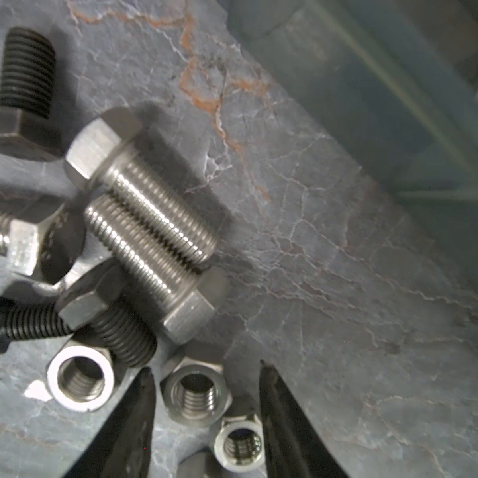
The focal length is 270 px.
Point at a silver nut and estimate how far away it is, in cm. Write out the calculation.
Position in the image: (195, 387)
Edges: (162, 392), (224, 378)
Span in the image = sqrt((224 - 162)^2 + (392 - 378)^2) = 64 px
True span ≈ 2.3 cm
Depth = focal length * true span / span in the image = 270 * 2.3 / 64 = 9.7 cm
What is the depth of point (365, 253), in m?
0.10
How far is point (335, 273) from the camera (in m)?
0.10
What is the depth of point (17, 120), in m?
0.07
